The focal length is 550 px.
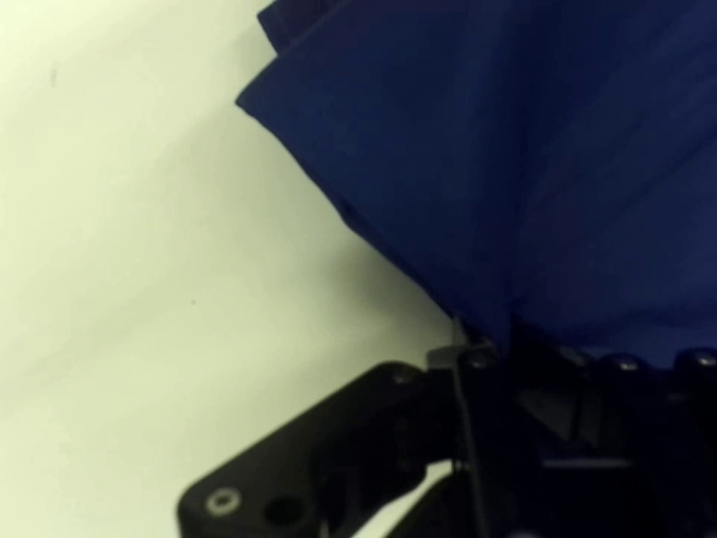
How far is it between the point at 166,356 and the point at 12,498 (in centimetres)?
8.1

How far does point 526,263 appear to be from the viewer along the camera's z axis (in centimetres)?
14.9

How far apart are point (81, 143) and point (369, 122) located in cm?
10.9

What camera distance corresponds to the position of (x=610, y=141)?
0.142 meters

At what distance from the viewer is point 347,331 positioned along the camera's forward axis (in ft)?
0.599

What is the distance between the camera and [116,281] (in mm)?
193

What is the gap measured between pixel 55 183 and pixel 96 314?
47mm

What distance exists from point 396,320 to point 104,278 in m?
0.102

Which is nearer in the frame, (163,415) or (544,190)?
(544,190)

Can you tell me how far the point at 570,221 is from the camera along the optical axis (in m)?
0.146

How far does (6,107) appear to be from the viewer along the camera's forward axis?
0.637 ft

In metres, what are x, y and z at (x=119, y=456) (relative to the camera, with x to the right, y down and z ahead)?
(-0.084, 0.067, 0.199)

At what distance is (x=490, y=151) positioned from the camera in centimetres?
13.8

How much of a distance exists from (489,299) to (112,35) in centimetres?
15.1

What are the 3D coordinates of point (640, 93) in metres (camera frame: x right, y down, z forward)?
(0.073, -0.046, 0.139)

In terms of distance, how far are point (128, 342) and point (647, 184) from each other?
0.565ft

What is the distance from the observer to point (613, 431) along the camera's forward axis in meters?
0.096

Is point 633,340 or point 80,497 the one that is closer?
point 633,340

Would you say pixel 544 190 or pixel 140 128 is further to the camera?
pixel 140 128

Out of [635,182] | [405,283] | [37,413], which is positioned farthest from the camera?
[37,413]

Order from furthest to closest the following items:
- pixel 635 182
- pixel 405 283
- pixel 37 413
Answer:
pixel 37 413 > pixel 405 283 > pixel 635 182

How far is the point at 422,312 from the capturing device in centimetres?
17.9

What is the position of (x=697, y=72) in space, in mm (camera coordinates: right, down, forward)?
(87, -51, 138)
